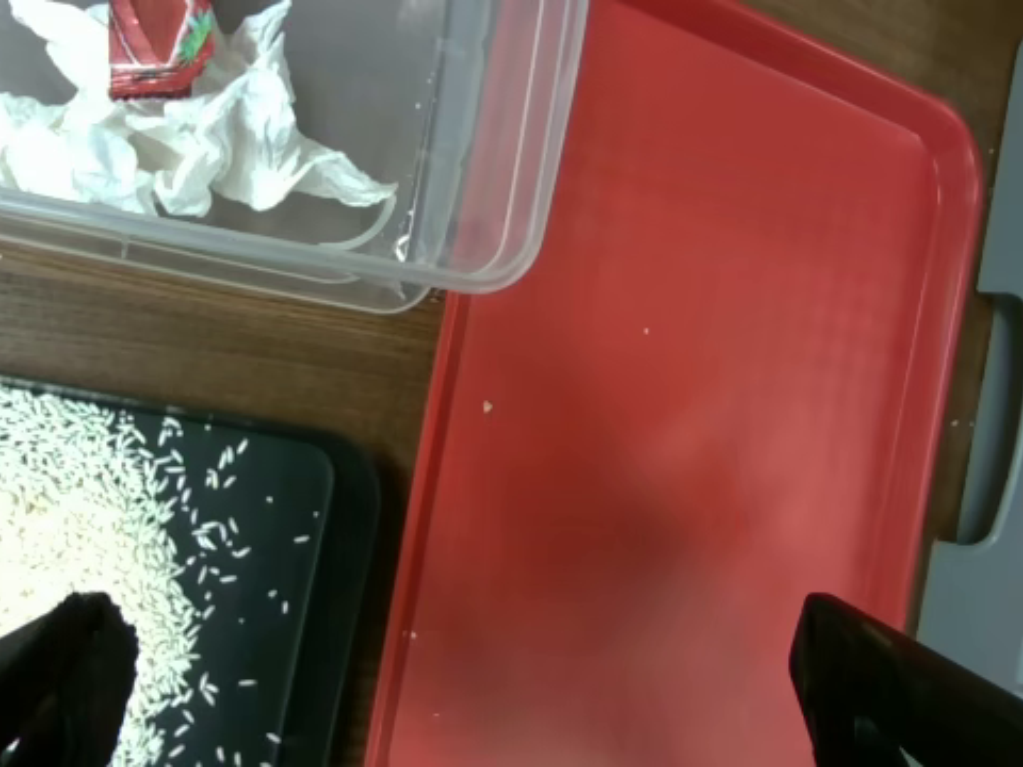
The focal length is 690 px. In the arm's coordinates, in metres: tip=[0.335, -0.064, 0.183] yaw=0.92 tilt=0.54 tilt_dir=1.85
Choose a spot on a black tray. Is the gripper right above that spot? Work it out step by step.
Black tray: at (303, 469)
Going straight down, the gripper lands at: (299, 455)
Error right in the image ≈ 0.002 m
Error up in the image ≈ -0.006 m
Image right, in the arm's axes = (cos(yaw), sin(yaw)) = (cos(0.92), sin(0.92)) = (0.606, 0.796)
Image up, in the arm's axes = (-sin(yaw), cos(yaw)) = (-0.796, 0.606)
Move = error right × image right + error up × image up = 0.002 × (0.606, 0.796) + (-0.006) × (-0.796, 0.606) = (0.006, -0.002) m
Goal = tip + move = (0.335, -0.064) + (0.006, -0.002) = (0.341, -0.066) m
Length of the move = √(0.006² + (-0.002)²) = 0.006 m
Lined up (within 0.02 m)? 0.006 < 0.02, so yes
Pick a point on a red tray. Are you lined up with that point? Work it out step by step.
Red tray: at (678, 448)
Going straight down, the gripper lands at: (299, 455)
Error right in the image ≈ 0.184 m
Error up in the image ≈ -0.004 m
Image right, in the arm's axes = (cos(yaw), sin(yaw)) = (cos(0.92), sin(0.92)) = (0.606, 0.796)
Image up, in the arm's axes = (-sin(yaw), cos(yaw)) = (-0.796, 0.606)
Move = error right × image right + error up × image up = 0.184 × (0.606, 0.796) + (-0.004) × (-0.796, 0.606) = (0.115, 0.144) m
Goal = tip + move = (0.335, -0.064) + (0.115, 0.144) = (0.450, 0.080) m
Length of the move = √(0.115² + 0.144²) = 0.184 m
Lined up (within 0.02 m)? 0.184 ≥ 0.02, so no
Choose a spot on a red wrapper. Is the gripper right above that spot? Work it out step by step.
Red wrapper: at (175, 33)
Going straight down, the gripper lands at: (299, 455)
Error right in the image ≈ -0.042 m
Error up in the image ≈ 0.134 m
Image right, in the arm's axes = (cos(yaw), sin(yaw)) = (cos(0.92), sin(0.92)) = (0.606, 0.796)
Image up, in the arm's axes = (-sin(yaw), cos(yaw)) = (-0.796, 0.606)
Move = error right × image right + error up × image up = -0.042 × (0.606, 0.796) + 0.134 × (-0.796, 0.606) = (-0.132, 0.048) m
Goal = tip + move = (0.335, -0.064) + (-0.132, 0.048) = (0.203, -0.016) m
Length of the move = √((-0.132)² + 0.048²) = 0.140 m
Lined up (within 0.02 m)? 0.140 ≥ 0.02, so no
